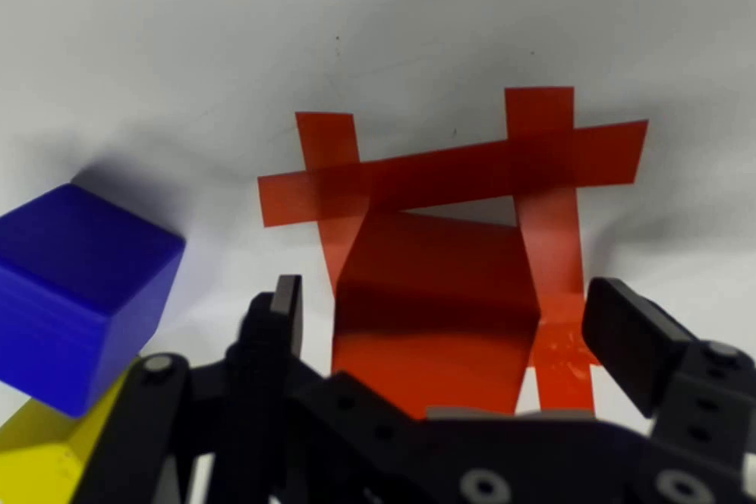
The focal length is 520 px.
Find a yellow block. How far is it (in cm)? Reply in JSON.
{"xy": [29, 463], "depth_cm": 18.7}
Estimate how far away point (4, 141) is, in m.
0.191
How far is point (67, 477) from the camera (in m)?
0.186
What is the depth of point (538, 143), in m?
0.154
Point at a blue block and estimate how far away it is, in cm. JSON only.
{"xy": [65, 267], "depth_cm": 15.8}
